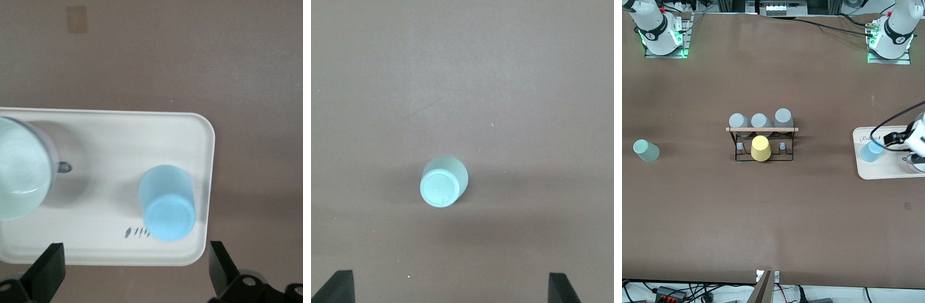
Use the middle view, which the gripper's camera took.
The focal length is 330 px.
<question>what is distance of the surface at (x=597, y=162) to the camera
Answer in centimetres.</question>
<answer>53.4</answer>
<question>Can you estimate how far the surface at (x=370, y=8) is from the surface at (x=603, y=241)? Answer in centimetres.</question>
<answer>53.9</answer>
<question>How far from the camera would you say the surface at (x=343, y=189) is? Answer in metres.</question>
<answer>0.563</answer>
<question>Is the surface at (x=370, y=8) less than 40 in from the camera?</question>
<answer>yep</answer>
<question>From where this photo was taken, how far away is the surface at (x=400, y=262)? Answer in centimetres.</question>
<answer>57.0</answer>
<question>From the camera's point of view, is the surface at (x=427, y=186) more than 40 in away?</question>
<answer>nope</answer>
